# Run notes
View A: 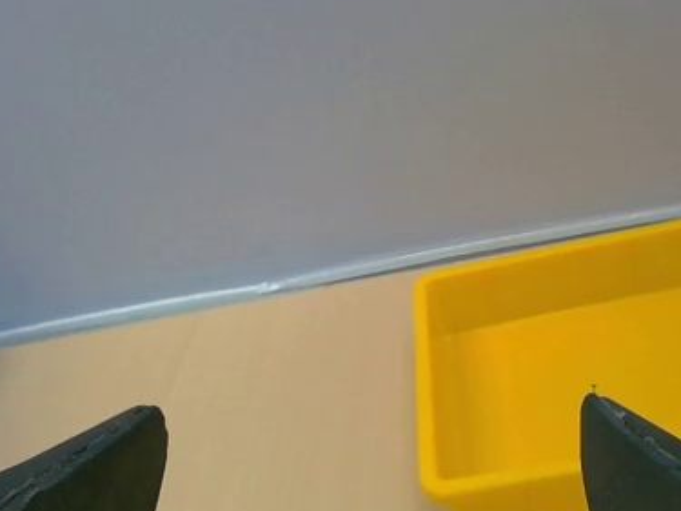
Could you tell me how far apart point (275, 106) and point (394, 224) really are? 17.2 cm
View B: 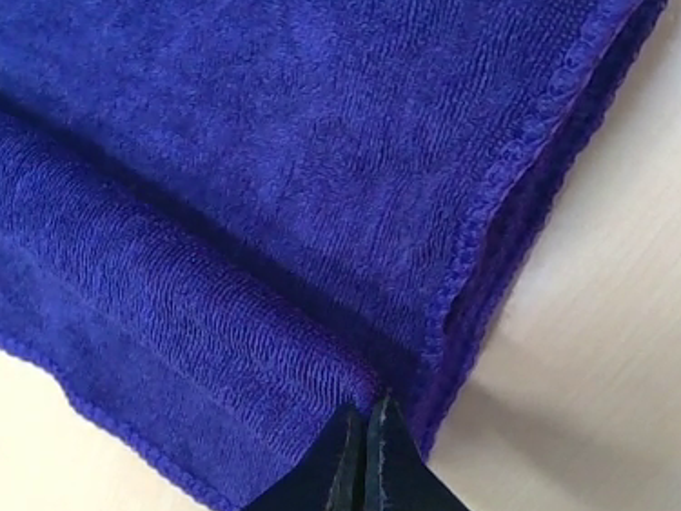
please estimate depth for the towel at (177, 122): 18.6 cm
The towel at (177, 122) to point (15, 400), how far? 13.1 cm
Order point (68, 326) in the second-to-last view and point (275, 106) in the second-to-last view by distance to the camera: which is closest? point (275, 106) in the second-to-last view
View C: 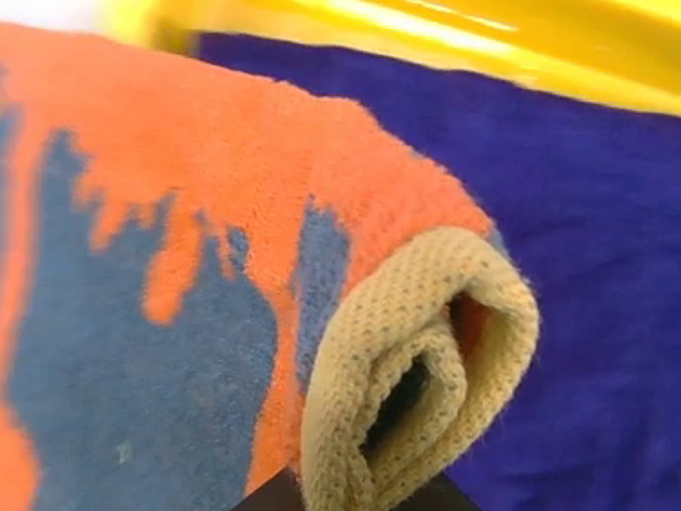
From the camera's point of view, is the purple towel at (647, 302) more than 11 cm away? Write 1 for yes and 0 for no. 1
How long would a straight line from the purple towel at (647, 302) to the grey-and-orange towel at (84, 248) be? 19.9 cm
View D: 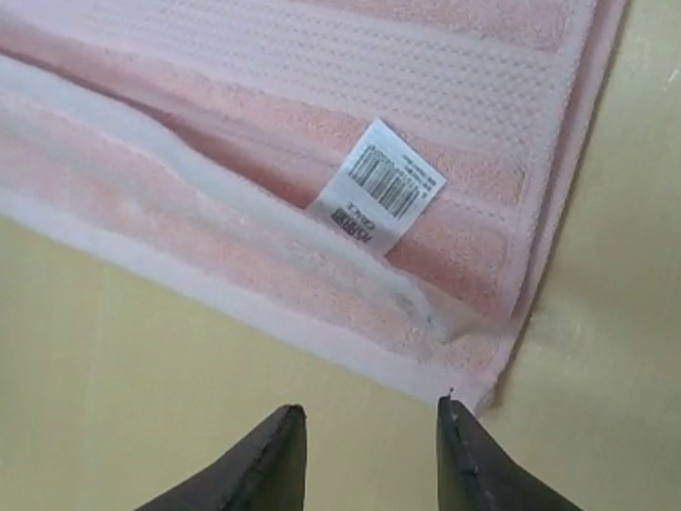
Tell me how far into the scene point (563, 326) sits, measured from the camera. 20.5 cm
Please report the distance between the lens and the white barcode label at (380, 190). 23.1 cm
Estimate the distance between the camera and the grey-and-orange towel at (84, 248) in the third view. 18.1 cm
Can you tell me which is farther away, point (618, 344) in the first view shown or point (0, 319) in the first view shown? point (0, 319) in the first view shown
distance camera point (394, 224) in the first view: 77.0 cm
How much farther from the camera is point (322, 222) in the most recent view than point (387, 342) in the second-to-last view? 15.8 cm
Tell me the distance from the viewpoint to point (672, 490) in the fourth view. 19.4 cm
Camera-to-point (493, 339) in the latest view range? 21.6 cm
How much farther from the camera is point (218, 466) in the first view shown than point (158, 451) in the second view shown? 36.5 cm
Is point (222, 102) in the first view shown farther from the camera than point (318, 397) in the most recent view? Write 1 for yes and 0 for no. 1
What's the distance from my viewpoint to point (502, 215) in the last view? 20.8 cm
